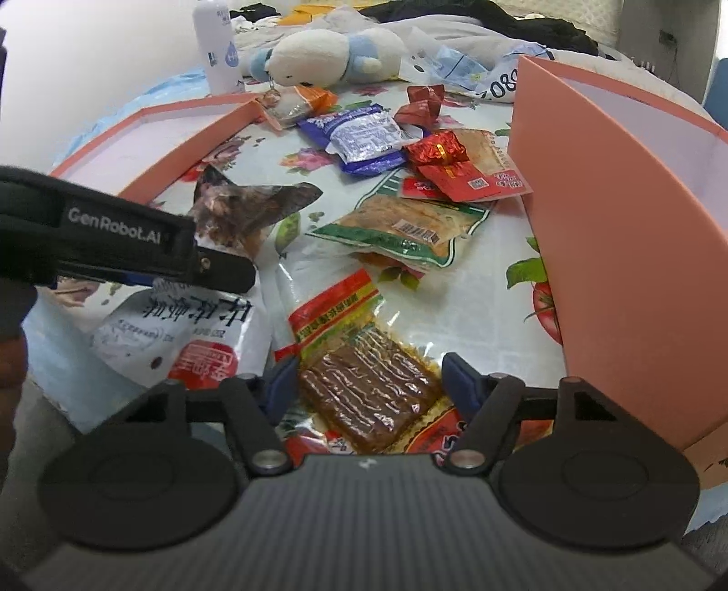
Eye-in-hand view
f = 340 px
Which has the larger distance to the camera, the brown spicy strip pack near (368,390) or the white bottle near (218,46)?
Looks like the white bottle.

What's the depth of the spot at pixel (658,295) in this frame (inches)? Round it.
The camera is 3 inches from the spot at pixel (658,295).

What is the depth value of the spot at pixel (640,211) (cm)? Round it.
Depth: 10 centimetres.

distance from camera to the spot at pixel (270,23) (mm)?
I'd estimate 1436 millimetres.

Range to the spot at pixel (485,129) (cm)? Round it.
It's 38 centimetres away.

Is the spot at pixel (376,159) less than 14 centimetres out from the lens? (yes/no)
No.

